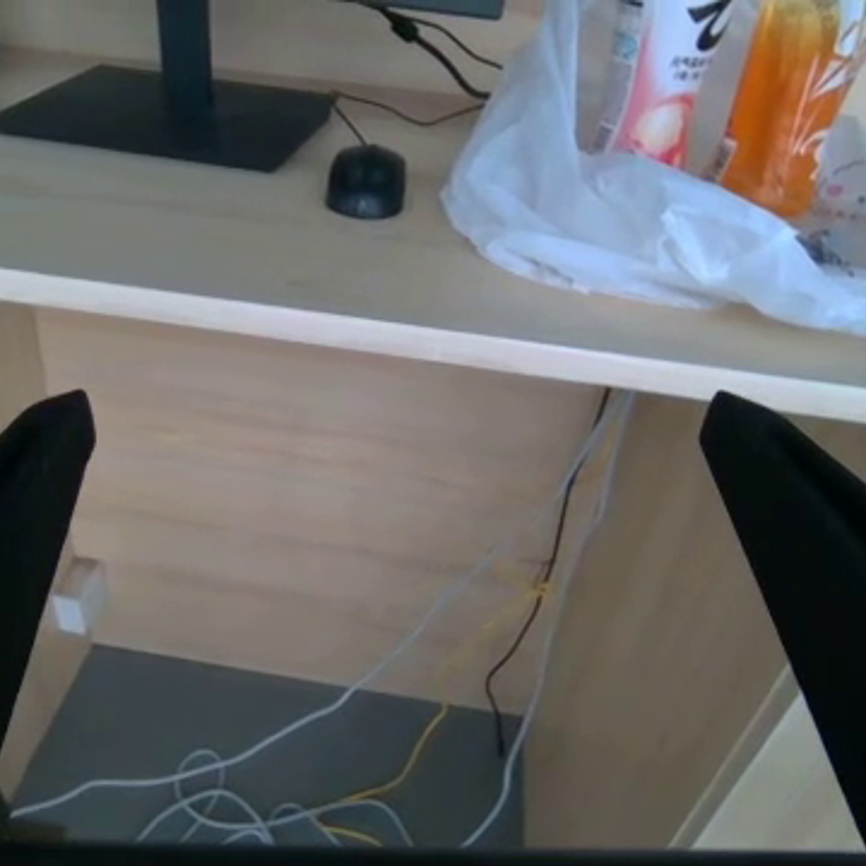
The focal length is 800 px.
Question: Determine the 3D coordinates of the bottle in the camera frame, defined as x right, y down, z forward, and express them in cm.
Answer: (27.3, -24.8, 46.8)

Question: Relative to the camera, what is the 3D location of the black computer mouse? Give three values in cm along the axes x right, y down, z forward.
Answer: (0.8, -16.7, 51.1)

